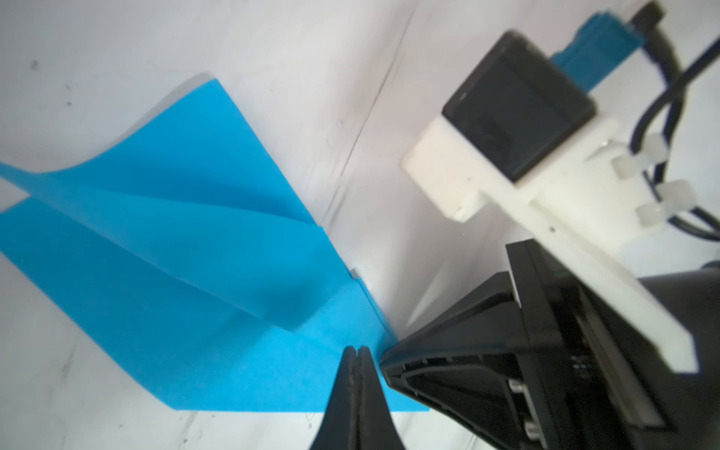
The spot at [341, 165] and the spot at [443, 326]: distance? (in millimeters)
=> 87
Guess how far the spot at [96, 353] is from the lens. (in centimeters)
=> 10.3
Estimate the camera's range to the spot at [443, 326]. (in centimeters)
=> 12.0
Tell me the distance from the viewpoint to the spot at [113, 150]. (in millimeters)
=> 96
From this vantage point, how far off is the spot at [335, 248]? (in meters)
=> 0.127
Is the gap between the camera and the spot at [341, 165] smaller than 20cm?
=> yes
